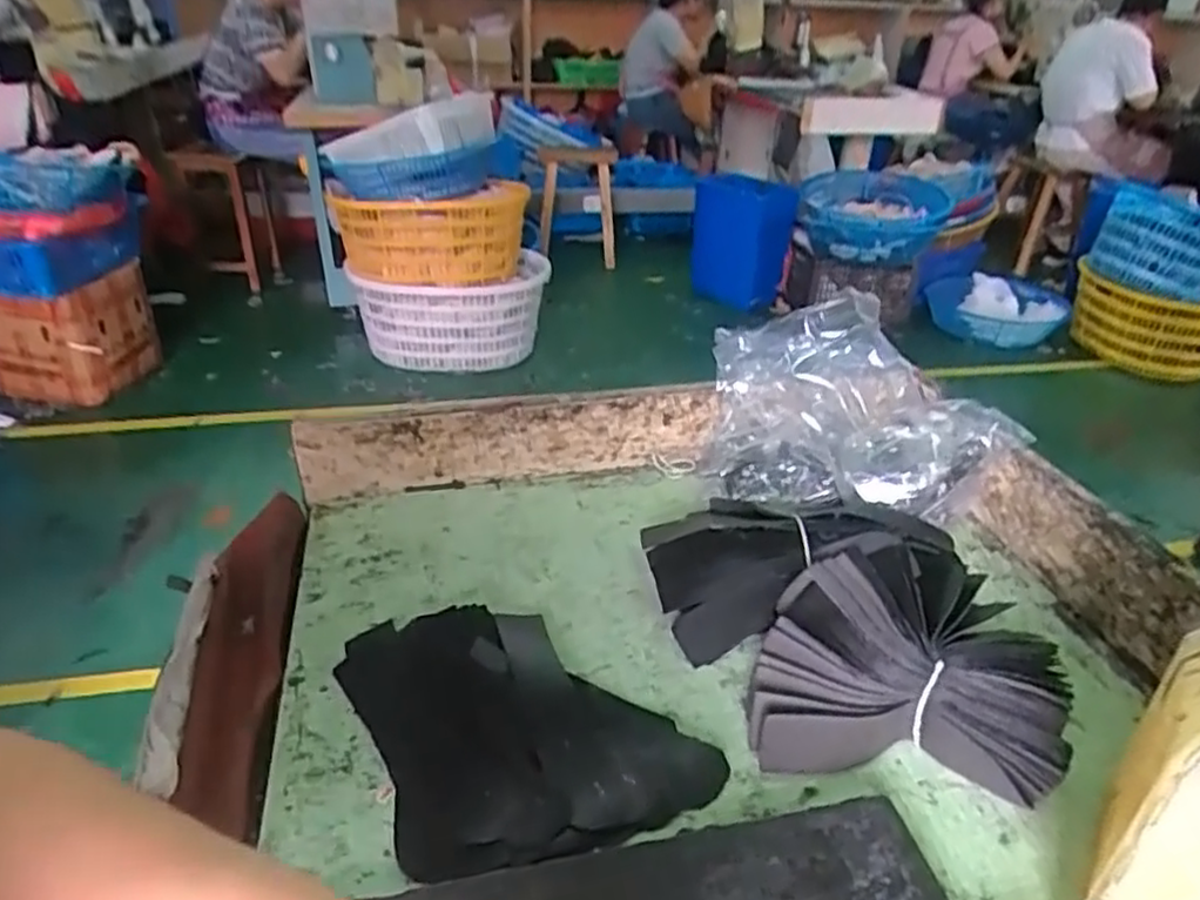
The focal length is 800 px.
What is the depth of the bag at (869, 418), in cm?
66.7
